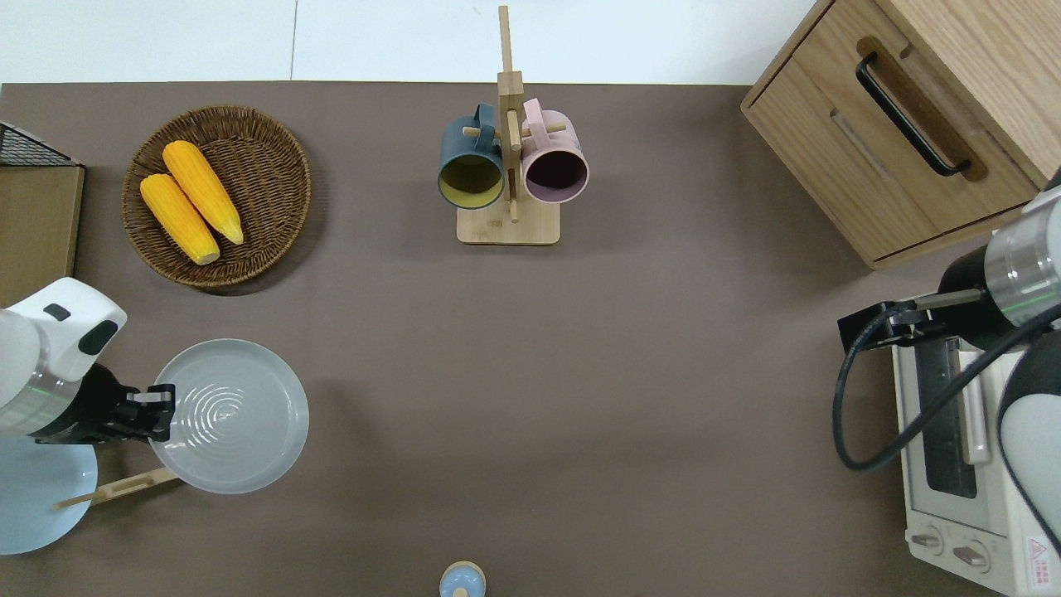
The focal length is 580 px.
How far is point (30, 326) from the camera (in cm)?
43.1
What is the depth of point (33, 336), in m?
0.43
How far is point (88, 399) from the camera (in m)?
0.48
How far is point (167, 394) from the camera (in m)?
0.55
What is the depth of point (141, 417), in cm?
57.4
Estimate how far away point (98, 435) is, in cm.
55.1
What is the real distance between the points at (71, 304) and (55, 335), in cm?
3.0
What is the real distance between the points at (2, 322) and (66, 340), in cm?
4.5
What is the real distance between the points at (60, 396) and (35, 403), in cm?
1.9
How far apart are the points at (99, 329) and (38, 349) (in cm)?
4.3
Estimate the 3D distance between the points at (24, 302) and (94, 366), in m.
0.07
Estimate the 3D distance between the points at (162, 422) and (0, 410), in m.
0.17
